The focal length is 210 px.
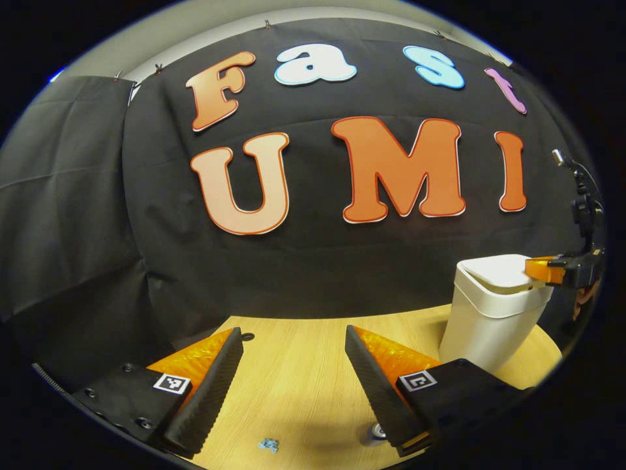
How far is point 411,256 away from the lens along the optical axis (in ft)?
1.729

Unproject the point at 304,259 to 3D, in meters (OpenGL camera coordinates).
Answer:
(-0.022, -0.078, -0.579)

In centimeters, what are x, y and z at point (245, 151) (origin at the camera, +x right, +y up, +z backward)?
(-18.1, 26.4, -51.4)

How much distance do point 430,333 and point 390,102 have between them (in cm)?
70.7

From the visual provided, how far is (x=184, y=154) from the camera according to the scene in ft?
1.877

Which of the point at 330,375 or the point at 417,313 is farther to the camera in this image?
the point at 417,313

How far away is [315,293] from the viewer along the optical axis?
2.005 feet

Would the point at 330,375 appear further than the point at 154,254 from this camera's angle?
No

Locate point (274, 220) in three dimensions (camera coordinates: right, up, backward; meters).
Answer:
(-0.103, 0.044, -0.557)

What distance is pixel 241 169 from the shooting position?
1.757ft

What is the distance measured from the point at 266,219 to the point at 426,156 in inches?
18.31

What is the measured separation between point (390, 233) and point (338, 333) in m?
0.360

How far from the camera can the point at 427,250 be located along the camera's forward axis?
1.651 ft

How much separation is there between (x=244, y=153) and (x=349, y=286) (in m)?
0.527

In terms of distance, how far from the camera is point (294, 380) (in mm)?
381

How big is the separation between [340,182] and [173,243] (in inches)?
23.59

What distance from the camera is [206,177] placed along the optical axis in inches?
21.95

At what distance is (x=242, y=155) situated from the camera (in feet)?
1.716

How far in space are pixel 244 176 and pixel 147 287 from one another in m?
0.599

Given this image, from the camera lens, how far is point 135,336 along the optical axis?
45.7 centimetres

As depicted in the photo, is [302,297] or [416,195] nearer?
[416,195]
